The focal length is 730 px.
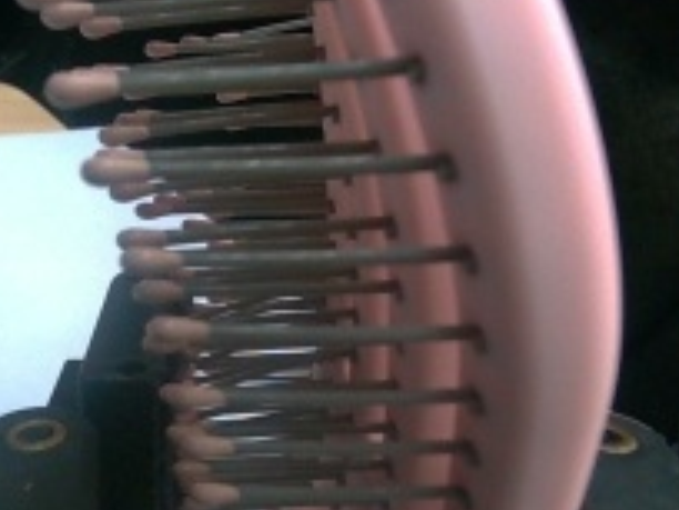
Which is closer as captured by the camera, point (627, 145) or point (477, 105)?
point (477, 105)

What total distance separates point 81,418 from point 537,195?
49mm

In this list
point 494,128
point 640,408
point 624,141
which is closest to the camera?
point 494,128

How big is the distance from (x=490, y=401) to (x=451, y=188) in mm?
18

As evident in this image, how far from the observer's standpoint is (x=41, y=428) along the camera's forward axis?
7.1 cm

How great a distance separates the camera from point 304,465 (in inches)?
2.99

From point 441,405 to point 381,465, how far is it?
0.035 ft

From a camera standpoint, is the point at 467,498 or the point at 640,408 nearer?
the point at 467,498

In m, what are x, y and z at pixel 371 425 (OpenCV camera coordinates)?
(0.003, 0.017, 0.073)

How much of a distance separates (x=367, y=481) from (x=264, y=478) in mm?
12

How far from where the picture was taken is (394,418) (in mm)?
69

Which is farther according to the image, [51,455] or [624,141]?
[624,141]

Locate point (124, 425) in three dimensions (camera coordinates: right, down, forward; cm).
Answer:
(-2.4, 1.9, 7.7)

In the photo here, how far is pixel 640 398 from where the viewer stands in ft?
3.832

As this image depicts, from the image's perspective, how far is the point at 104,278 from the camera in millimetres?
395

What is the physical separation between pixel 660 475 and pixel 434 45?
0.153ft

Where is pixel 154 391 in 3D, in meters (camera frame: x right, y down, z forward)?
(-0.020, 0.015, 0.077)

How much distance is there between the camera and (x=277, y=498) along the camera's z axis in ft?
0.238

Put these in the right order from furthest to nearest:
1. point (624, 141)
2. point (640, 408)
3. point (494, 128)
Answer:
1. point (640, 408)
2. point (624, 141)
3. point (494, 128)

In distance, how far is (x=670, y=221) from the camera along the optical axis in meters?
1.092

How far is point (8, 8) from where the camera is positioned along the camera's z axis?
1.268 meters

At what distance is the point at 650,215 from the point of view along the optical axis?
3.600 ft
